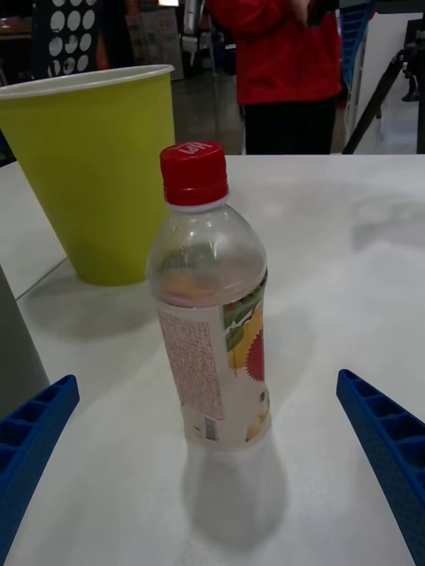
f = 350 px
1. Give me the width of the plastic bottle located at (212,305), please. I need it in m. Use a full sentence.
The breadth of the plastic bottle located at (212,305) is about 0.059 m.
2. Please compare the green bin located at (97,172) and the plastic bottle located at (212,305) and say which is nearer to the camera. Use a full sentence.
Weighing the green bin located at (97,172) against the plastic bottle located at (212,305) for camera distance, the nearer is the plastic bottle.
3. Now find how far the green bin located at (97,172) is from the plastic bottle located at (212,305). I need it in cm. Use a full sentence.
Measured in 3D, the distance from the plastic bottle located at (212,305) to the green bin located at (97,172) is 24.9 cm.
